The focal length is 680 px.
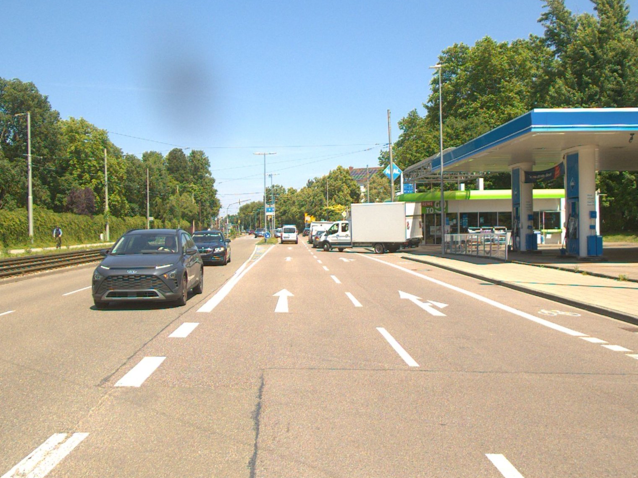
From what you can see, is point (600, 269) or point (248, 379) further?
point (600, 269)

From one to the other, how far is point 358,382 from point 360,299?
8068mm

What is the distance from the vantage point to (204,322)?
36.0ft

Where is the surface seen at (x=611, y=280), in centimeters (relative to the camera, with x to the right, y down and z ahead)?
(771, 105, 1801)

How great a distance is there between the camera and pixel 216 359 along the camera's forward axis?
25.9 ft

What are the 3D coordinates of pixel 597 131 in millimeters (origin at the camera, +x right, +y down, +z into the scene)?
(10340, -3815, 25291)

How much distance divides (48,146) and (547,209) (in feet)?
167

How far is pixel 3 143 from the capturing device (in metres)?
68.9

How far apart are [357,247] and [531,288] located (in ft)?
97.8

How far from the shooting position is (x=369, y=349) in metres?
8.76

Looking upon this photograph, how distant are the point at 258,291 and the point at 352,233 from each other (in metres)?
31.6

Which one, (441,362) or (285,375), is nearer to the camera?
(285,375)

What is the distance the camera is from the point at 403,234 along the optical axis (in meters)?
45.4

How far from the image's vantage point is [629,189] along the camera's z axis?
54270 millimetres

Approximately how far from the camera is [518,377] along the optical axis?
23.9ft

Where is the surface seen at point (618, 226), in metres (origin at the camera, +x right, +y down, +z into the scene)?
(25.08, -0.99, 57.17)

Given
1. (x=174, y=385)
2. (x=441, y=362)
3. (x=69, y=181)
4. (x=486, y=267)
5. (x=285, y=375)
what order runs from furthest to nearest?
(x=69, y=181), (x=486, y=267), (x=441, y=362), (x=285, y=375), (x=174, y=385)

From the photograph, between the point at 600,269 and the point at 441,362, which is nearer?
the point at 441,362

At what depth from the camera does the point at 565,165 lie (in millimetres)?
31645

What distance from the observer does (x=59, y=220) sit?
62.3 meters

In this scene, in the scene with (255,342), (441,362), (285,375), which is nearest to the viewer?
(285,375)

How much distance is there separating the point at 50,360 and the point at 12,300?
27.0 feet

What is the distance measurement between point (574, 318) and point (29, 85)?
68.0 m
